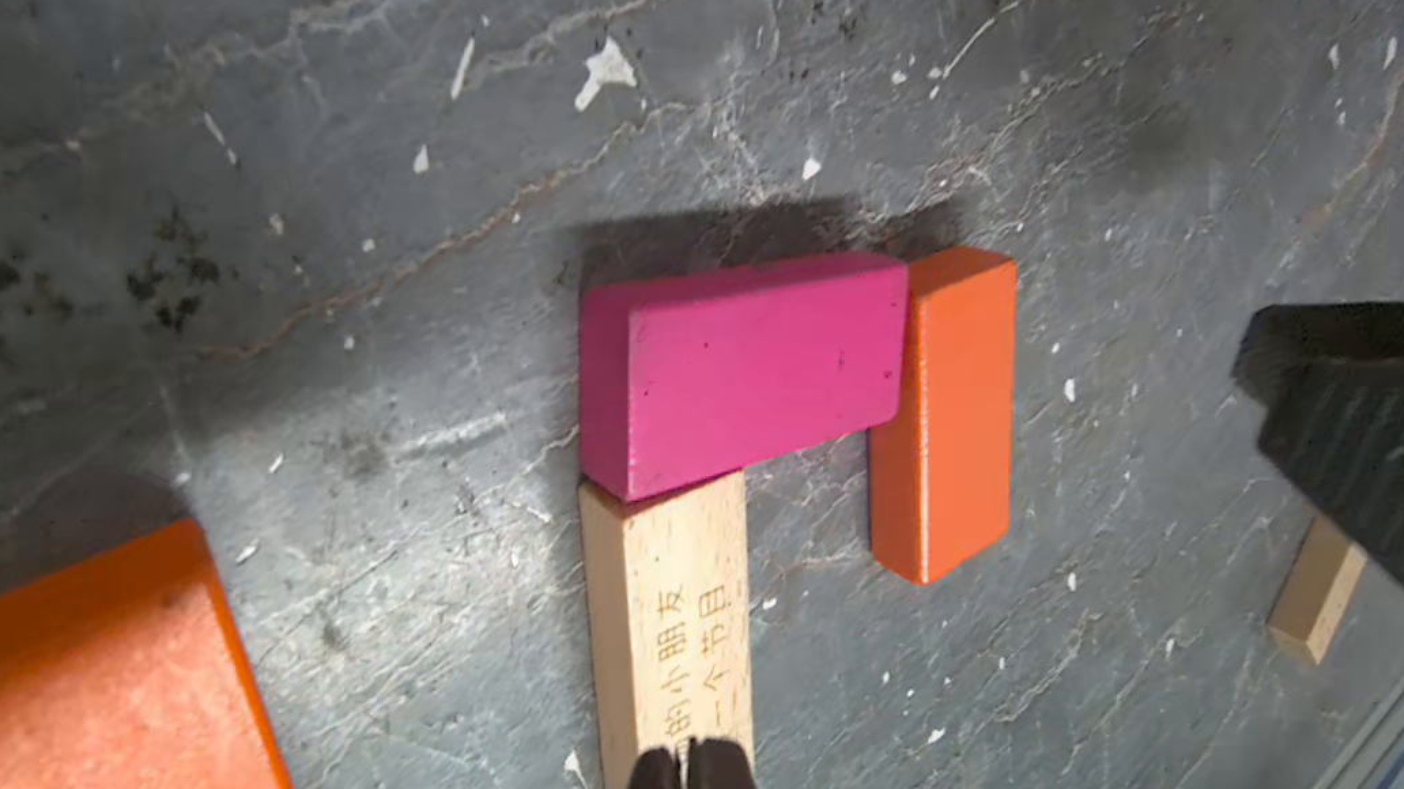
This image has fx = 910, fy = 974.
[request] width of the magenta brick at column 733, row 362, in cm?
[reply] 3.1 centimetres
[request] Check which of the magenta brick at column 733, row 362 and the orange brick at column 80, row 697 is farther from the camera.
[reply] the magenta brick
[request] The magenta brick at column 733, row 362 is how far from the orange brick at column 80, row 697, in cm?
[reply] 8.8 centimetres
